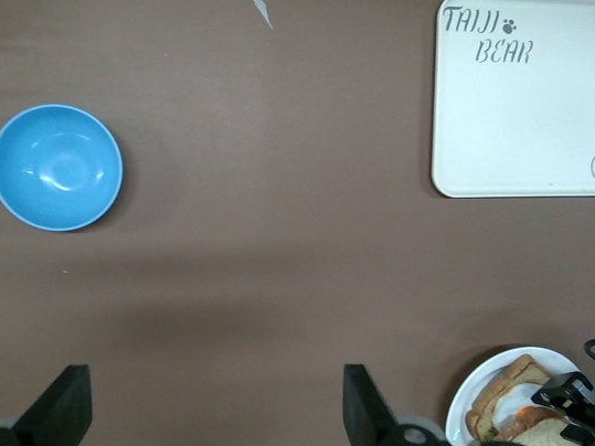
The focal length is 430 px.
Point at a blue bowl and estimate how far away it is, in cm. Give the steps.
Location: (56, 166)
Edge pixels: (56, 104), (56, 230)
Apparent size = 230 − 104 = 126 px
Physical size ≈ 13.7 cm
Depth = focal length × physical size / apparent size = 430 × 13.7 / 126 = 46.8 cm
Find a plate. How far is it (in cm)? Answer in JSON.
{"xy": [559, 364], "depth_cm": 58.7}
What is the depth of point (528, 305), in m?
0.608
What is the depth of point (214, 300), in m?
0.545
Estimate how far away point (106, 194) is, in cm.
48.7
